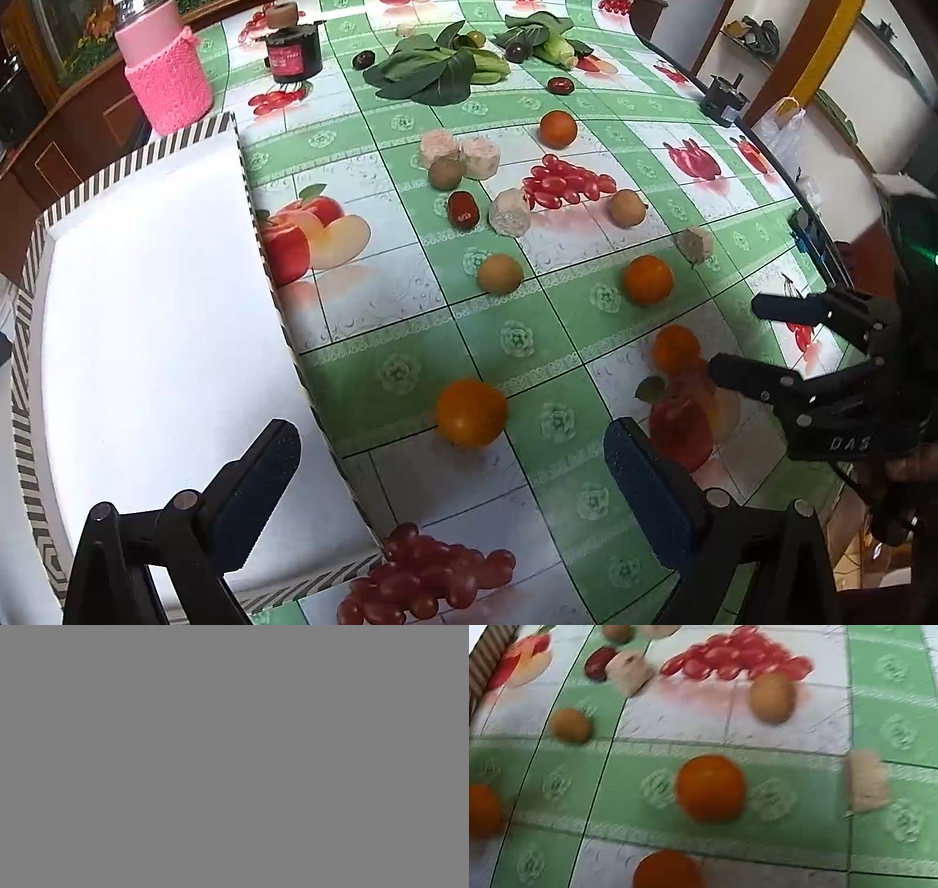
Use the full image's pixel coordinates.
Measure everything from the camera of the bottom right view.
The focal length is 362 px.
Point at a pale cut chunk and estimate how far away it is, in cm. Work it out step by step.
Position in the image: (866, 782)
Endpoints: (864, 750), (869, 812)
Apparent size = √((869 − 864)² + (812 − 750)²) = 62 px
Actual size ≈ 2.8 cm
Distance = focal length × actual size ÷ apparent size = 362 × 2.8 ÷ 62 = 16.3 cm
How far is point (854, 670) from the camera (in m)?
0.203
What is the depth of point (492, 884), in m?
0.175
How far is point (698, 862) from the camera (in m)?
0.168
